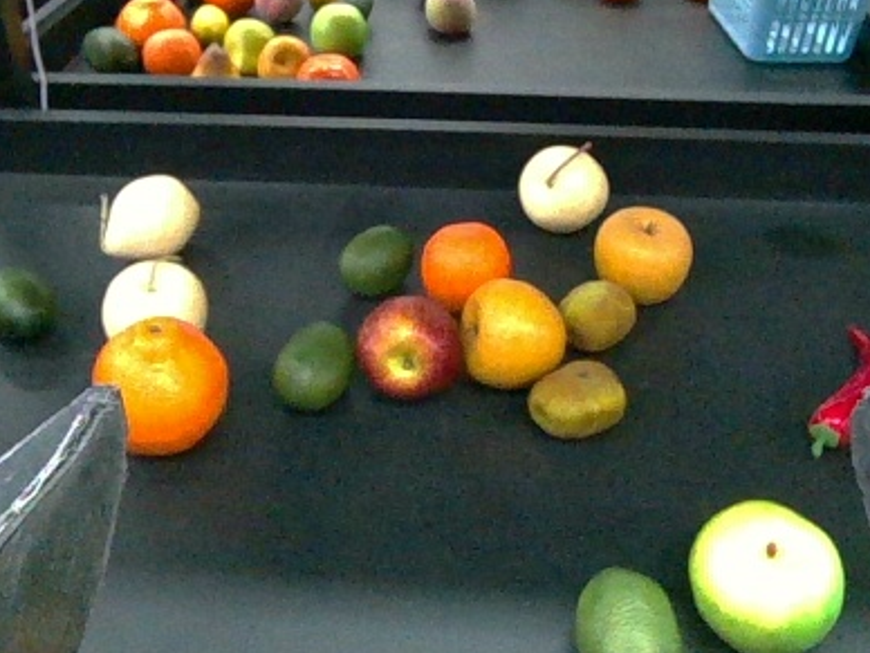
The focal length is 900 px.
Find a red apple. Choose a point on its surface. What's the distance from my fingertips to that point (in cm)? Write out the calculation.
Where the fingertips would meet: at (478, 420), depth: about 10.0 cm
Red apple: at (409, 346), depth: about 69.0 cm
Ahead = object depth - fingertip depth = 69.0 - 10.0 = 59.0 cm
Right of the fingertips: about -0.8 cm
Down from the fingertips: about 7.5 cm
Distance = sqrt(ahead^2 + right^2 + down^2) = sqrt(59.0^2 + (-0.8)^2 + 7.5^2) = 59.5 cm
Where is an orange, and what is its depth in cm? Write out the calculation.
Pixel: (465, 263)
Edges: (425, 287), (501, 235)
Size in the image = sqrt((501 - 425)^2 + (287 - 235)^2) = 92 px
Physical size: about 8.0 cm
Depth = focal length * physical size / size in the image = 900 * 8.0 / 92 = 78.3 cm
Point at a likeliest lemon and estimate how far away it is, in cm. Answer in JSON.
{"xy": [514, 330], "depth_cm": 68.6}
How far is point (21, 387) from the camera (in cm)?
72.1
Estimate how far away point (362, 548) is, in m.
0.588
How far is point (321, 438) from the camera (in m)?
0.667
